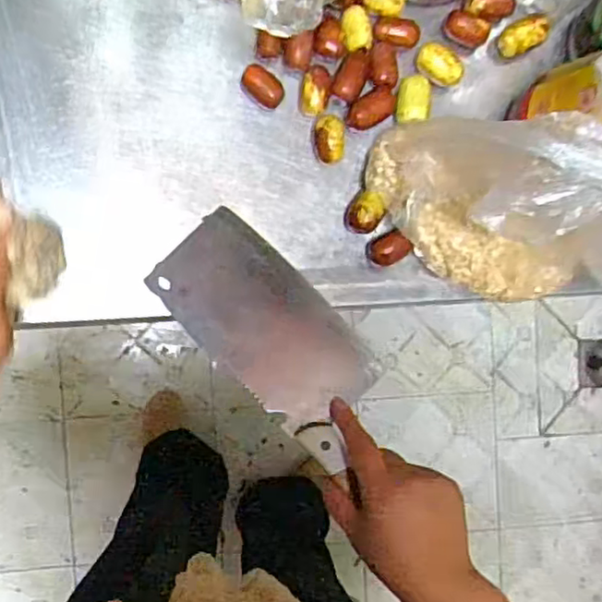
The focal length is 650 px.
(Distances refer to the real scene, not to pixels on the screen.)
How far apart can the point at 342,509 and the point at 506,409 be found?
981 millimetres

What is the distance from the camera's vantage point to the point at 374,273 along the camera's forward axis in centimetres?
58.0

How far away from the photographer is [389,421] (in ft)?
4.504

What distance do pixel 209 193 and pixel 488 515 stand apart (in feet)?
3.595

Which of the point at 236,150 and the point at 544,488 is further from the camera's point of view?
the point at 544,488

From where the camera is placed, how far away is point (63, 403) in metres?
1.211

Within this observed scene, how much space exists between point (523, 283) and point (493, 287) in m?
0.025

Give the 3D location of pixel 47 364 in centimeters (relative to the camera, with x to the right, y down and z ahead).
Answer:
(-48.8, 12.2, 121.6)

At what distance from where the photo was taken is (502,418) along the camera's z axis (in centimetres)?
137.9

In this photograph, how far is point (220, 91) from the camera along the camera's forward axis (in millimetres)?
555

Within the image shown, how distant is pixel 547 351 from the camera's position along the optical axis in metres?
1.389

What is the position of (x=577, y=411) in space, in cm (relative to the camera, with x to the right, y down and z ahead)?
(58.3, 23.6, 141.4)

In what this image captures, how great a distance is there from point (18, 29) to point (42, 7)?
0.027 meters

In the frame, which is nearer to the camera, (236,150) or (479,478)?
(236,150)

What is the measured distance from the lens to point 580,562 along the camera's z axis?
143.4 cm

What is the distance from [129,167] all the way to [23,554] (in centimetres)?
99.7

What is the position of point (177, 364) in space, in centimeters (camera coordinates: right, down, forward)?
(-24.7, 12.7, 128.4)

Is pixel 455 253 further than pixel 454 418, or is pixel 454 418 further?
pixel 454 418

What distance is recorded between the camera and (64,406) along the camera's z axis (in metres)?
1.213

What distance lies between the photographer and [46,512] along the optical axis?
1.227 m

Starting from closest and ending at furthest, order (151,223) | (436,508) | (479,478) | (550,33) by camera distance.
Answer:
(436,508), (151,223), (550,33), (479,478)

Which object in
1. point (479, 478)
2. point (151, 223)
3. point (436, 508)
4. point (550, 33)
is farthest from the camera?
point (479, 478)

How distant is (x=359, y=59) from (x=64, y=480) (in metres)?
1.010
